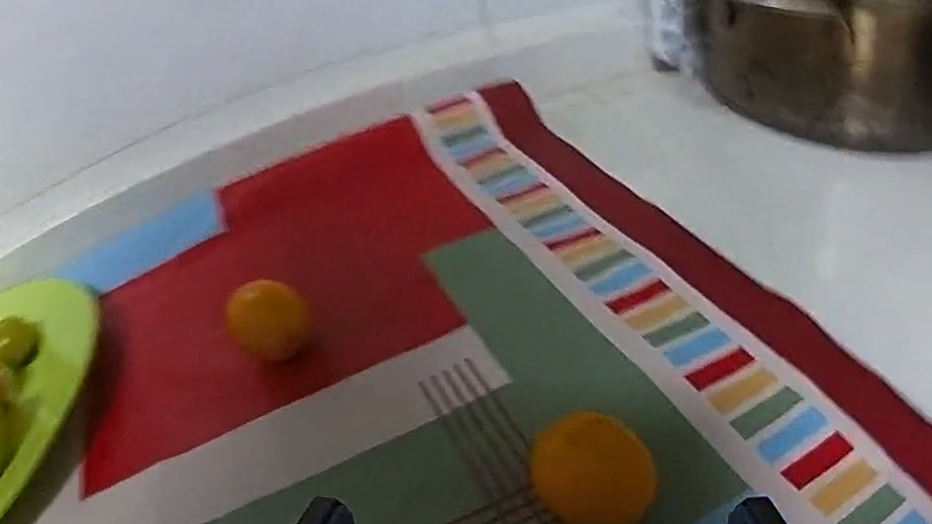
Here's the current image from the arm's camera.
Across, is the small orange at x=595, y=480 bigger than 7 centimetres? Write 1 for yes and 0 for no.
0
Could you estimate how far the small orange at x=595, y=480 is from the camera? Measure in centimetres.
15.7 centimetres.
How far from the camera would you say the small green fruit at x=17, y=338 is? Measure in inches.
9.4 inches.
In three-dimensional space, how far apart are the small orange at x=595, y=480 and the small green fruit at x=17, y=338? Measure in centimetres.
29.9 centimetres.
